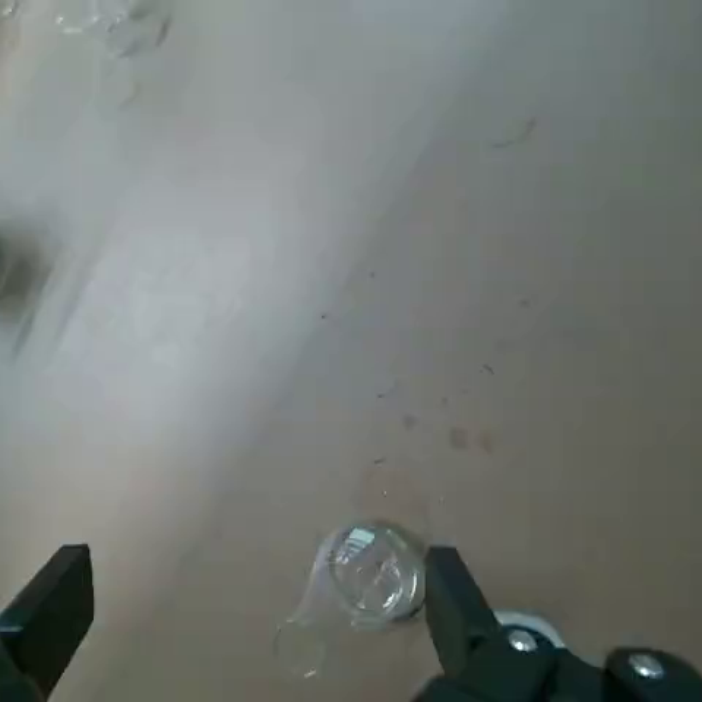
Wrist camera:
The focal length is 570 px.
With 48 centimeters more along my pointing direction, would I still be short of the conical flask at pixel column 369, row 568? No.
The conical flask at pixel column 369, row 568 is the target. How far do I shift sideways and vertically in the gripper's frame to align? Right: 7.1 centimeters / down: 16.4 centimeters.
